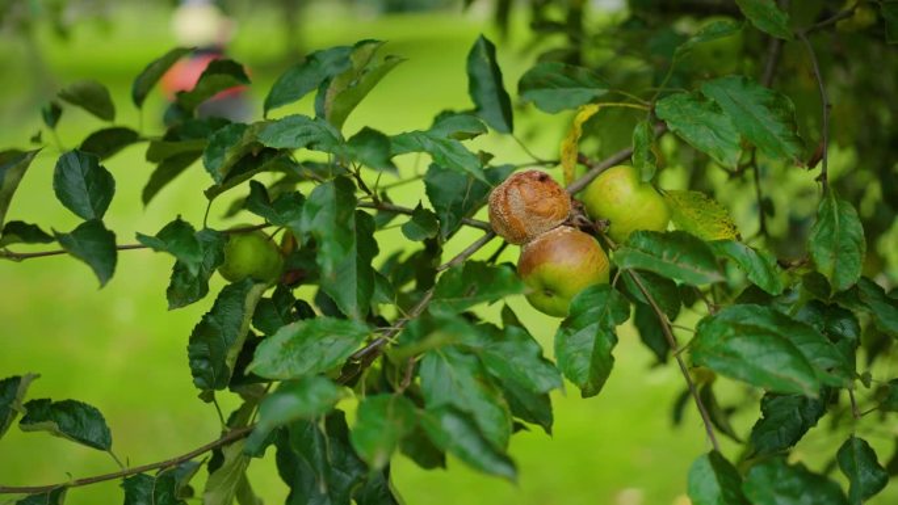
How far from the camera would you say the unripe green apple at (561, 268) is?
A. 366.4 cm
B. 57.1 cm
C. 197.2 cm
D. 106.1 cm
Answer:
D.
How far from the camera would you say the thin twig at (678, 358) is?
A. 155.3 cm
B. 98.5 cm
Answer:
B.
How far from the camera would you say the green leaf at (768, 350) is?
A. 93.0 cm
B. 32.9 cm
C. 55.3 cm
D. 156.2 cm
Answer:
A.
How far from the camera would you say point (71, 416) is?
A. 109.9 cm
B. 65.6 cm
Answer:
A.
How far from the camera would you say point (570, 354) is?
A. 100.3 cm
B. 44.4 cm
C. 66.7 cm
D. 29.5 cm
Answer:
A.
